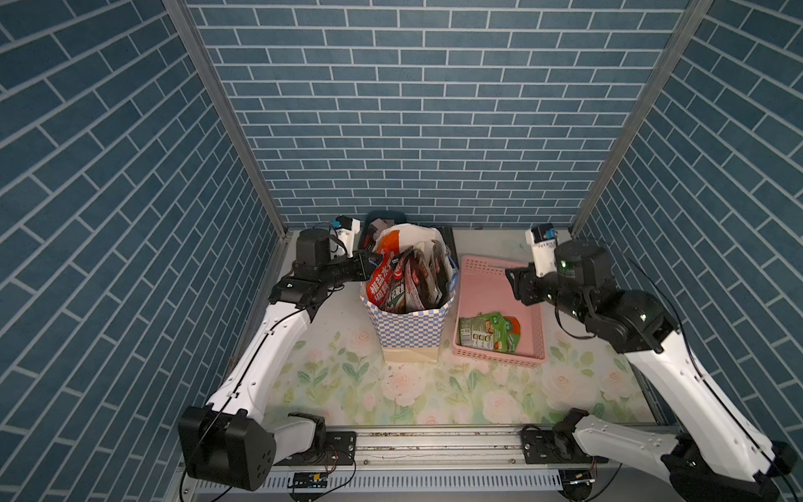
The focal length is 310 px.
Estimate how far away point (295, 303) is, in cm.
52.0
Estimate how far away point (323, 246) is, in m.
0.584
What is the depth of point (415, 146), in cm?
99.3
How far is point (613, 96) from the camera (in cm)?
87.9
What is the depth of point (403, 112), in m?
0.920
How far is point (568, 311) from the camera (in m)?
0.495
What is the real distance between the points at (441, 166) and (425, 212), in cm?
21.8
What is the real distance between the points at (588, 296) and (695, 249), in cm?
52.2
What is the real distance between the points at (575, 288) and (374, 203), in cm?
87.0
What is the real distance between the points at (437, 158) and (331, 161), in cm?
36.0
